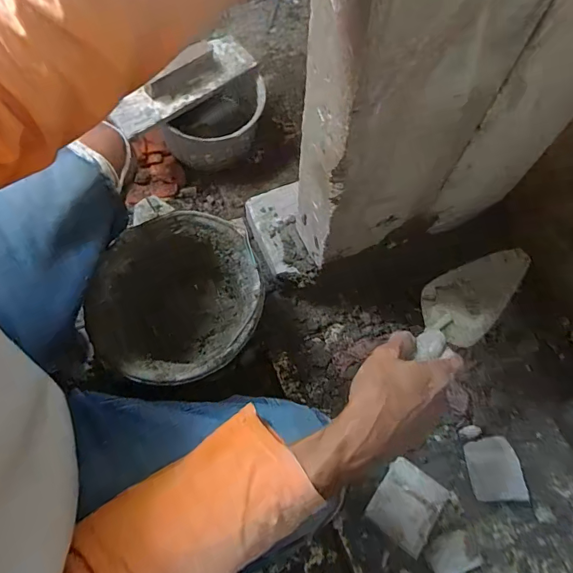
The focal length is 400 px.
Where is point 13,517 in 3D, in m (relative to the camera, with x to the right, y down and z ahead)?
(-0.184, 0.155, 0.275)

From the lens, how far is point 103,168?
0.537m

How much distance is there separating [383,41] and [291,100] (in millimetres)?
781

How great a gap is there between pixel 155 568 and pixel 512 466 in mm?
550

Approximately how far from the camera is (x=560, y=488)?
2.225ft

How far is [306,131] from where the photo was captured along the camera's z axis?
0.489m

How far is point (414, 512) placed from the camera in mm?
569

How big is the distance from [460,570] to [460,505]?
9.1cm

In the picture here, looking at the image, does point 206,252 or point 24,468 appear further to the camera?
point 206,252

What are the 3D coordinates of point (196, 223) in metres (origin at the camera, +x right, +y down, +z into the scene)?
(-0.153, -0.107, 0.675)

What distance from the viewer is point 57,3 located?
0.252 meters

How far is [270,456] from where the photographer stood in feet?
1.123

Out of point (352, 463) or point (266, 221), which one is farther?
point (266, 221)

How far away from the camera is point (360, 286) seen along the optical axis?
30.65 inches

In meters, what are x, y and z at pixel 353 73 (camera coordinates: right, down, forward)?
(0.057, -0.183, 0.342)

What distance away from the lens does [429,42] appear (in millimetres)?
339

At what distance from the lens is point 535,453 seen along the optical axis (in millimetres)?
690

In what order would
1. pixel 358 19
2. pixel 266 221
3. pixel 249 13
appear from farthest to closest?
1. pixel 249 13
2. pixel 266 221
3. pixel 358 19

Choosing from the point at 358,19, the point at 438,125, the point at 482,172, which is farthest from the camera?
the point at 482,172

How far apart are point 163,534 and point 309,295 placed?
526 mm

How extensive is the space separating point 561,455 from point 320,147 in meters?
0.650

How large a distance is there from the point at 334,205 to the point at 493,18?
0.247m

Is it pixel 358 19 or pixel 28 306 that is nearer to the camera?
pixel 358 19
